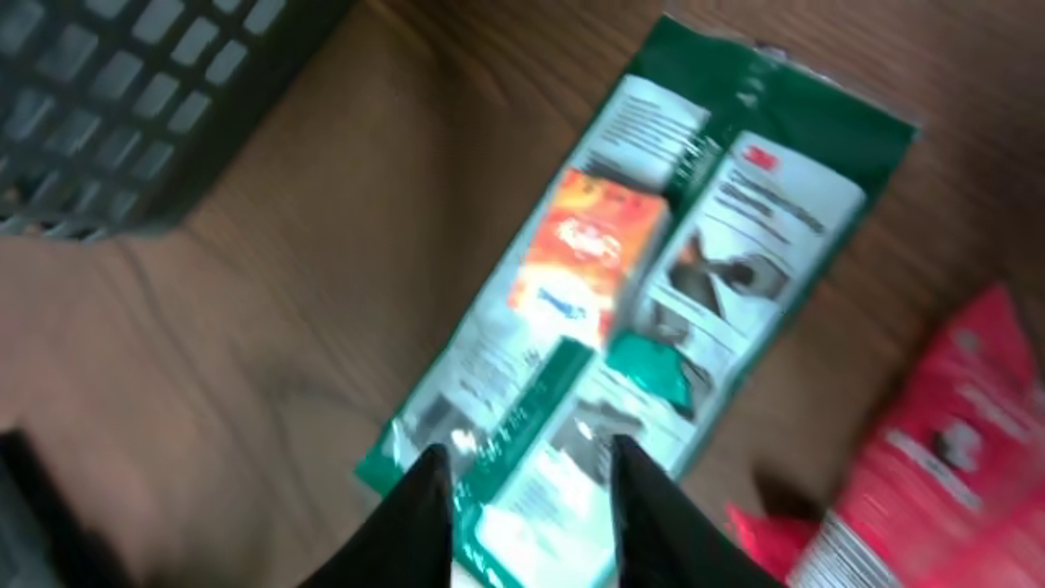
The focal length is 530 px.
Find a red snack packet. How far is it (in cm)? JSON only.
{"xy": [949, 467], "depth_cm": 18.0}
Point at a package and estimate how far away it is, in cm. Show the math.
Pixel: (604, 219)
Edges: (552, 330), (620, 185)
Size in pixels = √((620 - 552)² + (330 - 185)²) = 160 px
Actual size ≈ 7.2 cm
Depth = focal length × actual size / size in pixels = 530 × 7.2 / 160 = 23.9 cm
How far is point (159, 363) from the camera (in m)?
0.350
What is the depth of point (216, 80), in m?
0.300
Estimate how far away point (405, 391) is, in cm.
29.6
